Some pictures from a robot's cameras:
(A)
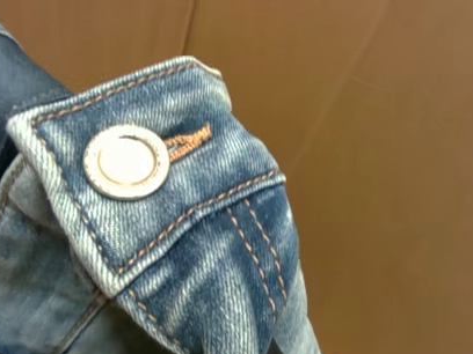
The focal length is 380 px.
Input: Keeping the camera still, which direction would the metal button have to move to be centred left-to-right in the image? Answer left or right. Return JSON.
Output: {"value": "right"}
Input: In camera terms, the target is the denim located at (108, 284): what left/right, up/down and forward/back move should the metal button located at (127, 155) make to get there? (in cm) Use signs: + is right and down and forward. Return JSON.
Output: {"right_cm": -0.1, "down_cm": 2.6, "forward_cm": -0.9}
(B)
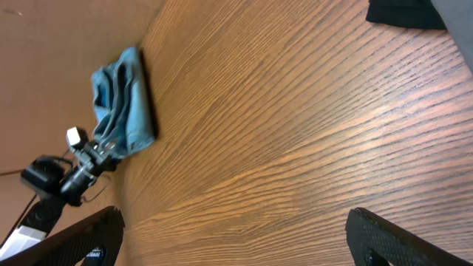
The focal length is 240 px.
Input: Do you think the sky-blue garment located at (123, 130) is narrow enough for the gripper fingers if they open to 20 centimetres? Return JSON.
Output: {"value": true}
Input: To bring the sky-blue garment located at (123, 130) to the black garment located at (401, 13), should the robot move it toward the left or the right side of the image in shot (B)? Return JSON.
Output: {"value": "right"}
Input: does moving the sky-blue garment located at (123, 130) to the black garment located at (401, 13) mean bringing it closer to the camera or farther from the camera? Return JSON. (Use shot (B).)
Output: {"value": "closer"}
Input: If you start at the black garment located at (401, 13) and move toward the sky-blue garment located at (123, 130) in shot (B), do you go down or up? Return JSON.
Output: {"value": "down"}
